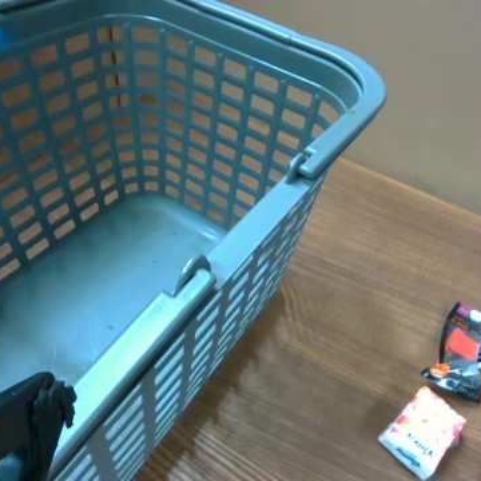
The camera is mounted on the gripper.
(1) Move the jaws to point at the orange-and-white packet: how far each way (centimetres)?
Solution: 13.2 to the right, 26.9 down
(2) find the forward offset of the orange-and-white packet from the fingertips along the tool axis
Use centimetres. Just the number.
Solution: 21.3
